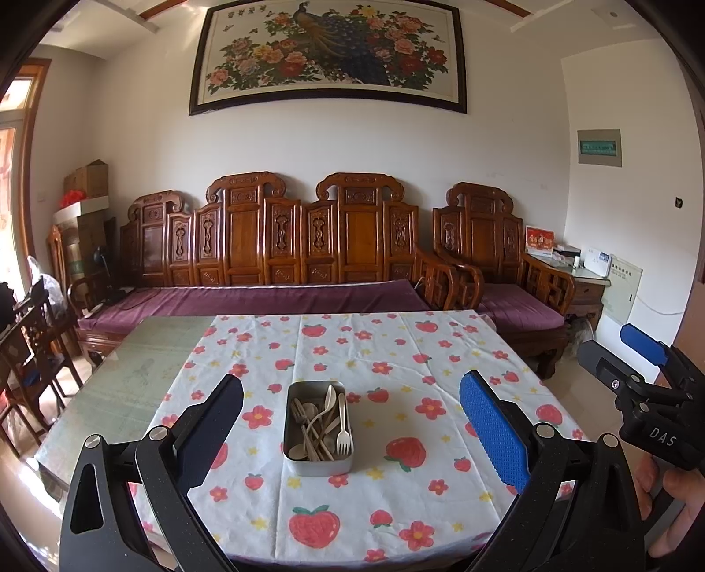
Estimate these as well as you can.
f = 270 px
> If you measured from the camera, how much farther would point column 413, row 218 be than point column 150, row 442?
Roughly 1.51 m farther from the camera.
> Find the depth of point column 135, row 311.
About 1.15 m.
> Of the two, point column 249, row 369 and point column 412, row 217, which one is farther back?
Point column 412, row 217 is the farther one.
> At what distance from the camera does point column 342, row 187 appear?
Estimated at 1.49 m.
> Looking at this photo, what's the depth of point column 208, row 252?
About 1.51 m.
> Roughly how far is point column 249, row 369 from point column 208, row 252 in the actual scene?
Looks like 1.14 m.
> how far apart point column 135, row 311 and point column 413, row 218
Estimated: 1.73 m.
